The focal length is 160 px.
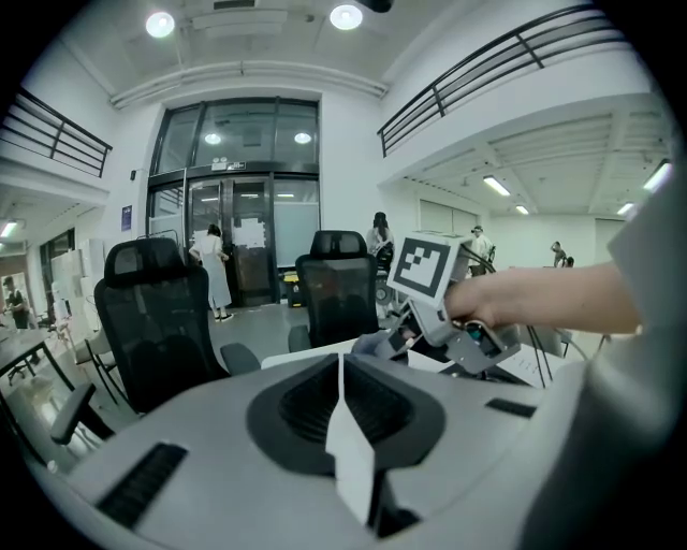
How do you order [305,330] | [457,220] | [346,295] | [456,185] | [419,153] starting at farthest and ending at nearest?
[457,220], [456,185], [419,153], [346,295], [305,330]

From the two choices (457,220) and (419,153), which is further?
(457,220)

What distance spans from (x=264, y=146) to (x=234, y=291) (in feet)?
9.151

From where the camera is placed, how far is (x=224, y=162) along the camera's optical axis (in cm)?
216.1

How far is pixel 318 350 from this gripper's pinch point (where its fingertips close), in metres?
0.361

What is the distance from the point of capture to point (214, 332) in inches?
72.73

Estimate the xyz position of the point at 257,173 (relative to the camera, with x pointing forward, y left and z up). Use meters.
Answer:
(2.449, 1.519, 1.839)

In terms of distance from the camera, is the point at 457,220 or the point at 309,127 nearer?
the point at 309,127

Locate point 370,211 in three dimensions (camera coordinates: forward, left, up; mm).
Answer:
(3020, -577, 1259)

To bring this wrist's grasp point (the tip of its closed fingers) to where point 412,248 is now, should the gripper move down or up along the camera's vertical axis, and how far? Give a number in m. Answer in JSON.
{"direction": "up", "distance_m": 0.081}

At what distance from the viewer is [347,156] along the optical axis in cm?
269.3

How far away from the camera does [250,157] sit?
235.7cm

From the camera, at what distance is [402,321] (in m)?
0.179

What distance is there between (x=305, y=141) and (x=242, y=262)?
8.779 feet

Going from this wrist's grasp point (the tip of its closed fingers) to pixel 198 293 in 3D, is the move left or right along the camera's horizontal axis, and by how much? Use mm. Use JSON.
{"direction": "left", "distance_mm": 607}

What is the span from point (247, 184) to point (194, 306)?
2.828m

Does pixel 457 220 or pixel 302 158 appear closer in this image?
pixel 302 158

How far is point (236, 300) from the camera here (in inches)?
106.03

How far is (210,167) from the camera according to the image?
207.8 cm

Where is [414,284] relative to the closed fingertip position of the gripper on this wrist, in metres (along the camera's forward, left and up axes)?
(0.044, -0.066, 0.045)

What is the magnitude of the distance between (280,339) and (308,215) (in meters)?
2.253

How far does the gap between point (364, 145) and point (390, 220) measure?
1.652 m

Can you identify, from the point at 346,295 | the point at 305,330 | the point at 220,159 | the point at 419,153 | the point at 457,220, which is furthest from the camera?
the point at 457,220

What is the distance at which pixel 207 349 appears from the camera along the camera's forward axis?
531 millimetres

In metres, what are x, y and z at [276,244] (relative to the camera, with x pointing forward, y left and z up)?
(2.841, 1.197, 0.570)

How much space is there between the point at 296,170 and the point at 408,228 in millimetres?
2602

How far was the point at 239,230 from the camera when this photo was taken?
2556 millimetres
